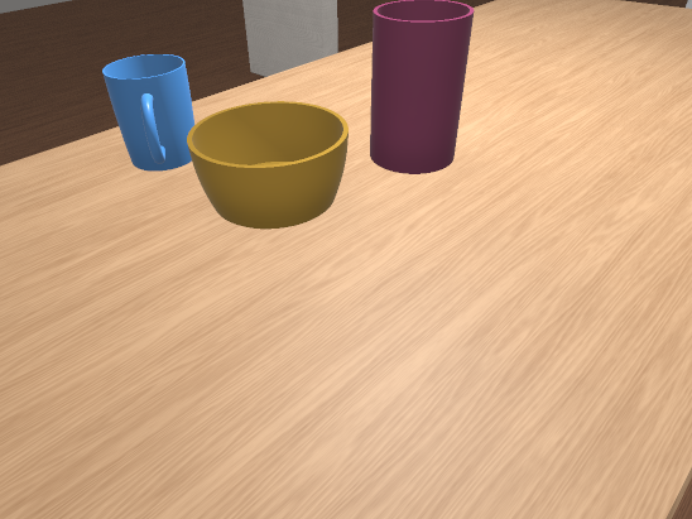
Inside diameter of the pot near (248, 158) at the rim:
12.5 cm
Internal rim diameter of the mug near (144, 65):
7.2 cm
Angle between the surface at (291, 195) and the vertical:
10°
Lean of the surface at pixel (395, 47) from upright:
0°
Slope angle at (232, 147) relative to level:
78°
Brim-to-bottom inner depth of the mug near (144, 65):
8.8 cm
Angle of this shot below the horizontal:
37°
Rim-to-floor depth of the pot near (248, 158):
5.5 cm
